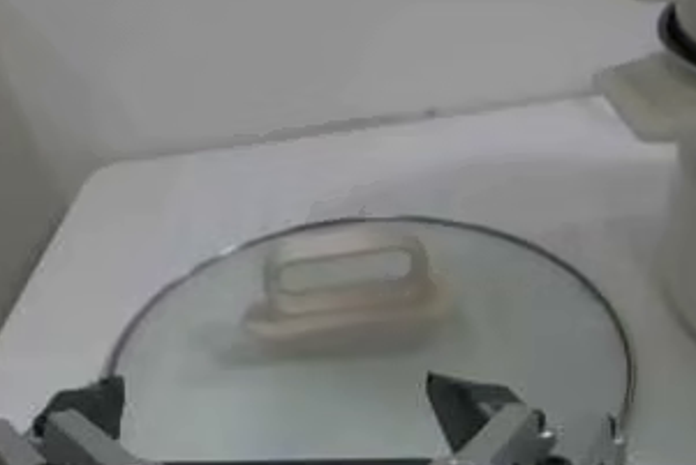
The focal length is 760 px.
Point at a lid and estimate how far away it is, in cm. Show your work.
Pixel: (274, 359)
Edge pixels: (118, 342), (622, 333)
Span in pixels = sqrt((622 - 118)^2 + (342 - 333)^2) = 504 px
Physical span: about 28.7 cm
Distance = focal length * physical span / span in pixels = 760 * 28.7 / 504 = 43.3 cm
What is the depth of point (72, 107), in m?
0.751
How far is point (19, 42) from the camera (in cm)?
73.0
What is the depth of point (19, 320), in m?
0.516
